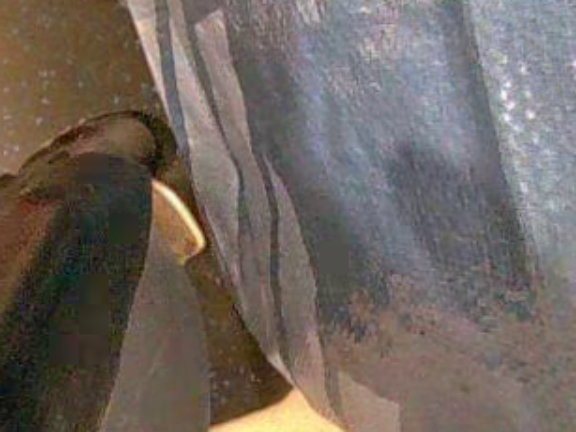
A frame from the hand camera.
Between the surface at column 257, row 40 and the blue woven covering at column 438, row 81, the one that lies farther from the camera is the surface at column 257, row 40.
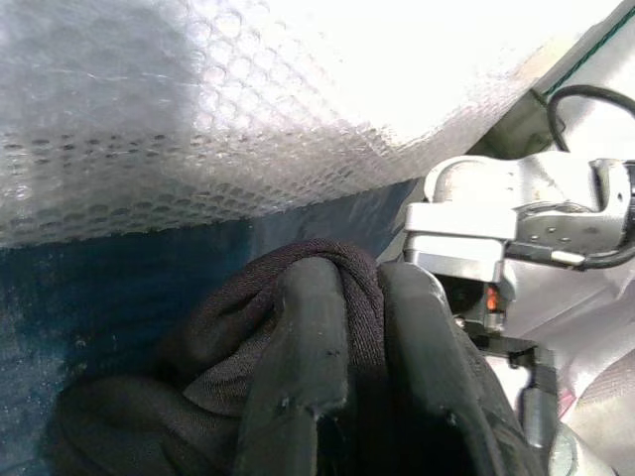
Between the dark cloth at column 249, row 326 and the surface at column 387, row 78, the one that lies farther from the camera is the surface at column 387, row 78.
